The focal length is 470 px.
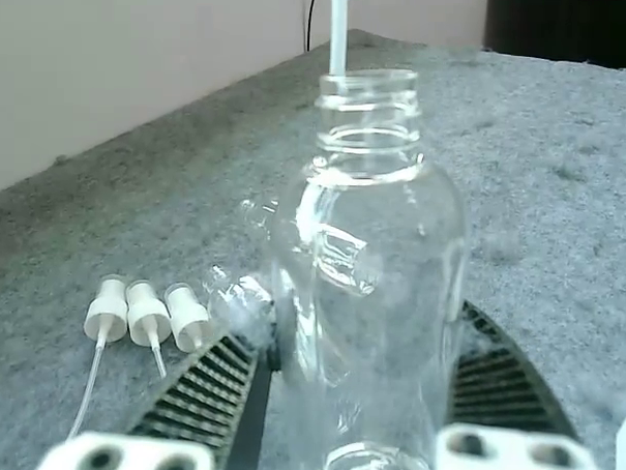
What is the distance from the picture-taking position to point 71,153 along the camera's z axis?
18.51 inches

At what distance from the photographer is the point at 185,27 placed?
1.709ft

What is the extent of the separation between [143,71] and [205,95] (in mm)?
83

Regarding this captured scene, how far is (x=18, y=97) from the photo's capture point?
16.46 inches

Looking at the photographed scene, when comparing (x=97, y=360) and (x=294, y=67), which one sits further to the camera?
(x=294, y=67)

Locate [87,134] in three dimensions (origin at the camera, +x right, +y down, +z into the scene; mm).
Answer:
(-229, -102, 476)

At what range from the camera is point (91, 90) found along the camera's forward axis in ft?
1.526

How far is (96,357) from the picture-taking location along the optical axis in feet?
0.869

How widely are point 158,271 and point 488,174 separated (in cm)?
26.2

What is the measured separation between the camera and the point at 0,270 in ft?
1.103

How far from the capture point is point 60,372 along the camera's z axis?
259mm

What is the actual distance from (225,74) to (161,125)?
0.403ft

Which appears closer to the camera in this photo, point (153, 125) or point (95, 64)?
point (95, 64)

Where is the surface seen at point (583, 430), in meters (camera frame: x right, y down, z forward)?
(0.119, 0.086, 0.207)

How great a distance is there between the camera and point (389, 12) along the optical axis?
0.802 meters

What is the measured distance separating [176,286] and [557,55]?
1.222m

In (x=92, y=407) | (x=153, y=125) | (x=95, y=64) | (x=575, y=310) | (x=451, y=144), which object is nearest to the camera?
(x=92, y=407)

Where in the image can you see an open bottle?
[369,280]
